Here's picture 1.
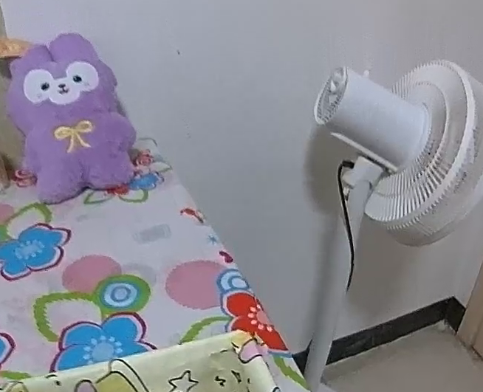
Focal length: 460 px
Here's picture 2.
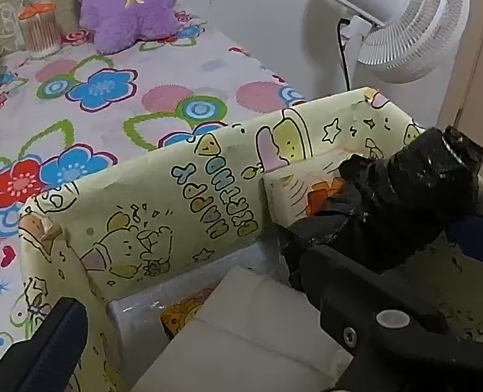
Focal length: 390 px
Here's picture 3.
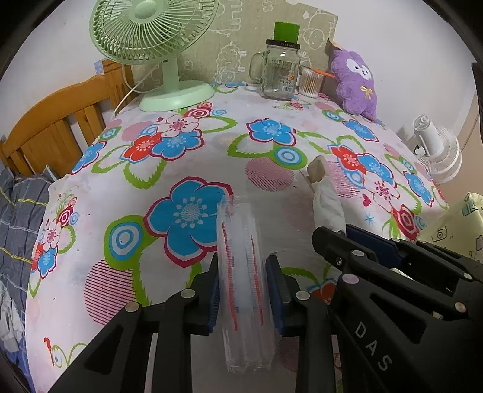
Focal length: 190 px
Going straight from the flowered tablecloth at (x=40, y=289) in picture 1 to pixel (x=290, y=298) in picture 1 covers 26 inches.
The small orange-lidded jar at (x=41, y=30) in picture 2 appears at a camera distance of 18 inches.
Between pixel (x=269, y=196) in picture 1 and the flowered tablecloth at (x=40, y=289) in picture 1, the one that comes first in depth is the flowered tablecloth at (x=40, y=289) in picture 1.
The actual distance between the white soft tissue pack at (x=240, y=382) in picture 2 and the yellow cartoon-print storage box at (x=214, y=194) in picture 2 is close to 4 inches.
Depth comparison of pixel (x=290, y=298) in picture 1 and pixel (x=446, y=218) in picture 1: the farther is pixel (x=290, y=298) in picture 1.
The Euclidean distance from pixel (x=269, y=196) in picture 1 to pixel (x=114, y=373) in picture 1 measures 26 inches.
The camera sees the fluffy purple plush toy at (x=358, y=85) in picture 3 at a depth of 12 inches.
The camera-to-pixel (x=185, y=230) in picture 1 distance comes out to 17 inches.
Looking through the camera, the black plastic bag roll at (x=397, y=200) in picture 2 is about 6 inches away.
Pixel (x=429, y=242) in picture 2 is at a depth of 6 inches.
